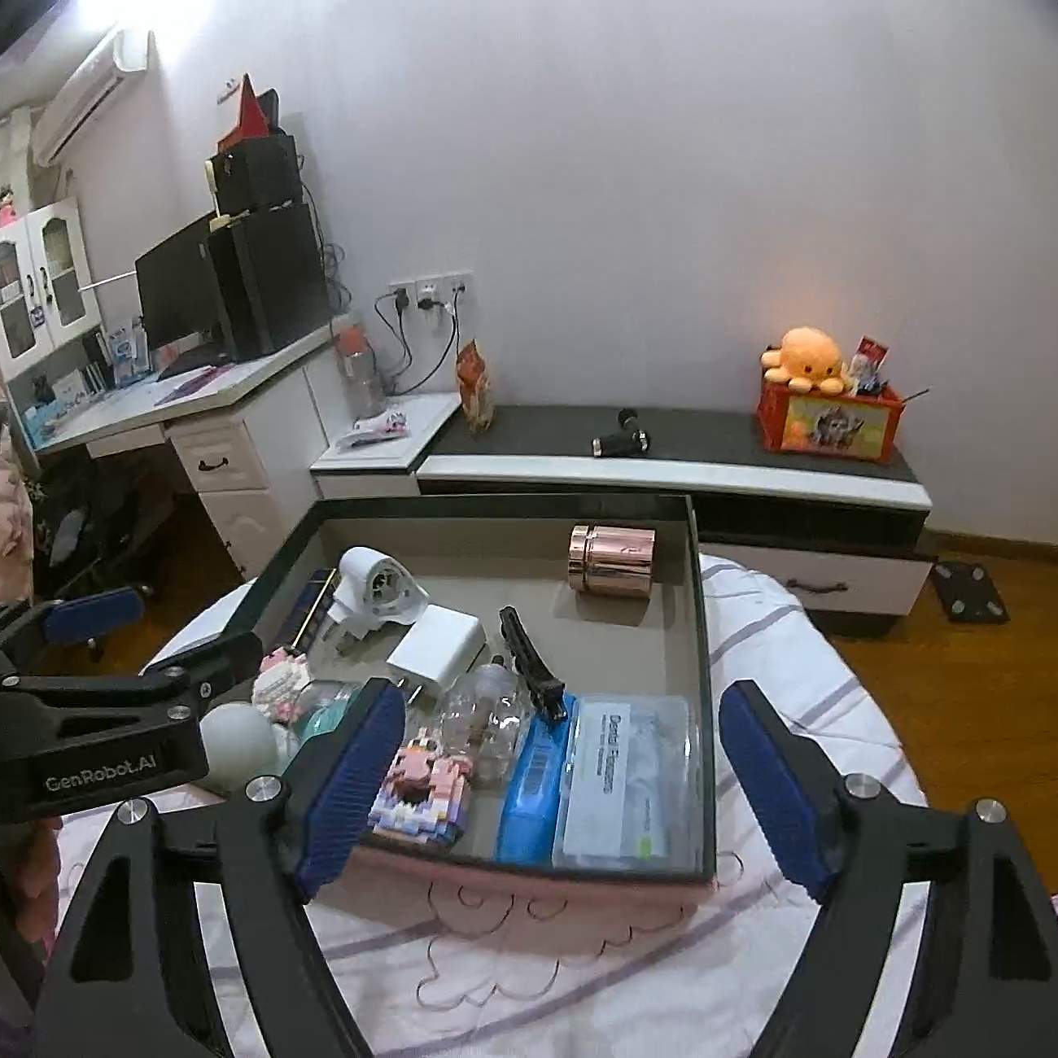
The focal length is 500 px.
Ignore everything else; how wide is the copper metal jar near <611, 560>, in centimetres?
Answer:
The width of the copper metal jar near <611, 560> is 5.1 cm.
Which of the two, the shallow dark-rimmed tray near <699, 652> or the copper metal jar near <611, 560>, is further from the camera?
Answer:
Of the two, the shallow dark-rimmed tray near <699, 652> and the copper metal jar near <611, 560>, the farther is the copper metal jar.
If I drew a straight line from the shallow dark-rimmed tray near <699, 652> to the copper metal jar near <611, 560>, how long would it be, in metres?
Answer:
A string stretched from the shallow dark-rimmed tray near <699, 652> to the copper metal jar near <611, 560> would measure 0.089 m.
